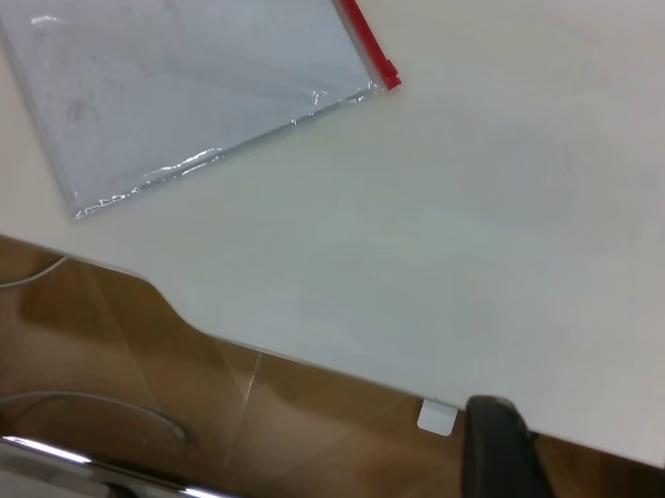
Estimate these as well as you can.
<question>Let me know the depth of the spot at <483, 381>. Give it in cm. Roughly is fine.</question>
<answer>43 cm</answer>
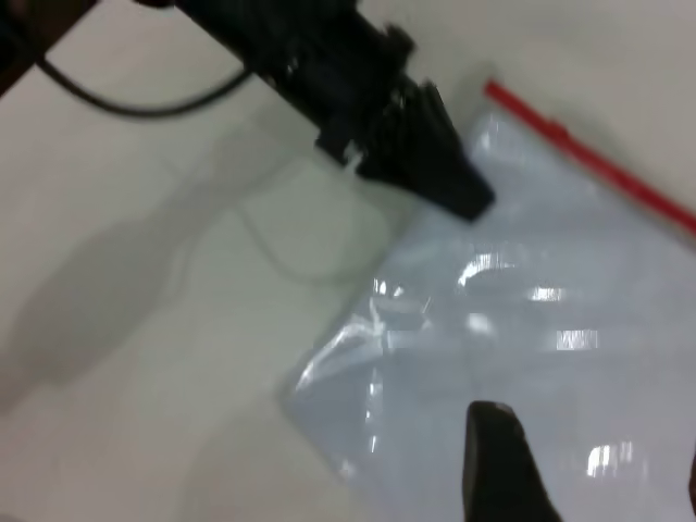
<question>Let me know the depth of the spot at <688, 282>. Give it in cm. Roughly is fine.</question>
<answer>34 cm</answer>
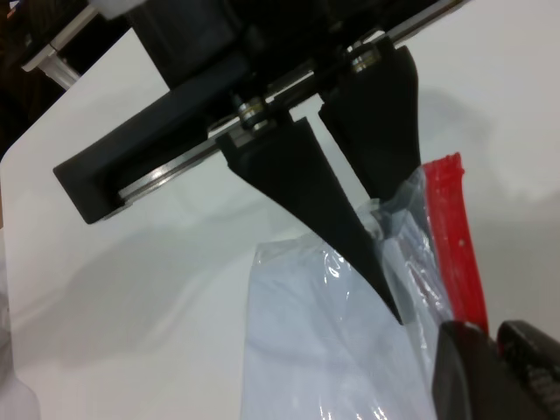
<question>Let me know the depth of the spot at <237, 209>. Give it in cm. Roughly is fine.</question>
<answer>39 cm</answer>
